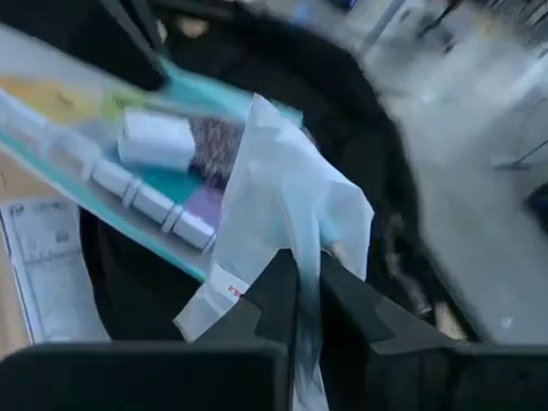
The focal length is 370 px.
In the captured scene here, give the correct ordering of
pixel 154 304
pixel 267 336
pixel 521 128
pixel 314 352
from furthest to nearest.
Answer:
pixel 521 128 → pixel 154 304 → pixel 314 352 → pixel 267 336

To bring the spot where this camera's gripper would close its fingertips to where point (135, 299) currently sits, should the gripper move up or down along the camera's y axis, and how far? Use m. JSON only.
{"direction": "down", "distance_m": 0.042}

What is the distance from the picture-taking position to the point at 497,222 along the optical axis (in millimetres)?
2218

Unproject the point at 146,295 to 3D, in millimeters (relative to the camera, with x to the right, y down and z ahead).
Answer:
(-82, 58, 237)

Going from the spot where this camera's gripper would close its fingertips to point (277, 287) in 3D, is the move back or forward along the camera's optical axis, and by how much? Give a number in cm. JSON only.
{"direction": "back", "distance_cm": 3.1}

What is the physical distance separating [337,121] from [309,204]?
1.144 feet

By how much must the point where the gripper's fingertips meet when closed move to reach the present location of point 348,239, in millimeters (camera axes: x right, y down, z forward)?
(13, -9, 0)

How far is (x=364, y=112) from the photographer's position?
0.428m

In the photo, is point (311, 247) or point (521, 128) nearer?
point (311, 247)

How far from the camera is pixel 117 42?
137mm

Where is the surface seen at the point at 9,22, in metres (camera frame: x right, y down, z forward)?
(-0.098, -0.068, 0.134)

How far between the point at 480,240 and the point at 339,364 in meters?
2.231

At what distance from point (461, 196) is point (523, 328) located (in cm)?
78.0

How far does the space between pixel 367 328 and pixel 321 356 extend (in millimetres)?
28

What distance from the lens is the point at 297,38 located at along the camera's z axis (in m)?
0.414

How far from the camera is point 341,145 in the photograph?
1.363ft

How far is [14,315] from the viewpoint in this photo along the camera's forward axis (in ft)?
0.751

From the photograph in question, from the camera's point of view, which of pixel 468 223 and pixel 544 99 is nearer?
pixel 468 223

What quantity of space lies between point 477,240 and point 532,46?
3286mm

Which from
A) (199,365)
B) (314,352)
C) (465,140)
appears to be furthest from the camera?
(465,140)

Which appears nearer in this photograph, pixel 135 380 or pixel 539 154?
pixel 135 380

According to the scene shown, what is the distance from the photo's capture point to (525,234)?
7.541 ft

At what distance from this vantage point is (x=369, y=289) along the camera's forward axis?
0.259ft

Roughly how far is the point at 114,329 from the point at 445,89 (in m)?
3.437

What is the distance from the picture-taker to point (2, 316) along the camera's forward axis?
0.742 feet

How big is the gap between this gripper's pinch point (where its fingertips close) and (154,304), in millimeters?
159

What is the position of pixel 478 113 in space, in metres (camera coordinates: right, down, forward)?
(1.736, -0.778, 3.148)
